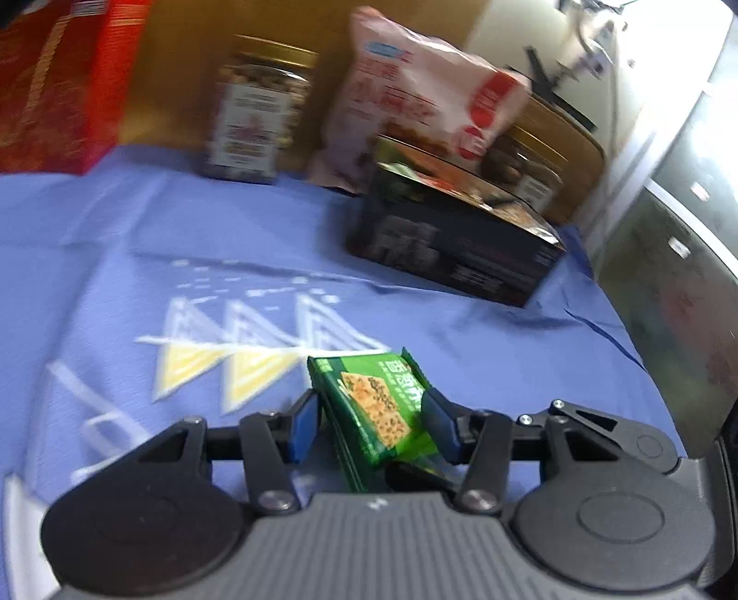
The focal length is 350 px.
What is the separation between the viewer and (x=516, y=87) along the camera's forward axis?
0.347 meters

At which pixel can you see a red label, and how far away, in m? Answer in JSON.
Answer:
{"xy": [485, 105], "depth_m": 0.358}

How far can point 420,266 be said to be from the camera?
307 mm

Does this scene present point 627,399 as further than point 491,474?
Yes

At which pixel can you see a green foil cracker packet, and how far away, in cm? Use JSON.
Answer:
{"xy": [369, 397], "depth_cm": 14.4}

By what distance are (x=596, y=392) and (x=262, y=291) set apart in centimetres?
32.6

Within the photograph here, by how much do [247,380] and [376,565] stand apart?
0.139 metres

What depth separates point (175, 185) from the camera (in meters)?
0.264

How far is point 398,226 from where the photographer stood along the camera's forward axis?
27.9 cm

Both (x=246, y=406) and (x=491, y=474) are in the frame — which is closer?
(x=491, y=474)

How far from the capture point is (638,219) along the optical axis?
500mm

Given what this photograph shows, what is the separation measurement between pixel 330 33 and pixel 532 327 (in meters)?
0.407

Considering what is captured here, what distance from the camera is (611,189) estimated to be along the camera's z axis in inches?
21.26

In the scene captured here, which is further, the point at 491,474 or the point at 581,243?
the point at 581,243

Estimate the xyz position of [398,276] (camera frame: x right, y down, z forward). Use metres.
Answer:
(0.018, -0.036, 0.300)

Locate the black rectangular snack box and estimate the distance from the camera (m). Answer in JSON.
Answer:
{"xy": [461, 249], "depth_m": 0.295}

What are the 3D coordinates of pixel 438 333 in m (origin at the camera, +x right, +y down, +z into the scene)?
(0.045, 0.013, 0.254)

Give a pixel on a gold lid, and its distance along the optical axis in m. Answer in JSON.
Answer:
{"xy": [274, 52], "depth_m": 0.246}

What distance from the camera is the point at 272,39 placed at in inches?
11.37

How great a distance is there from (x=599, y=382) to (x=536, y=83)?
1.413ft

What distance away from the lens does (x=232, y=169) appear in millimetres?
311
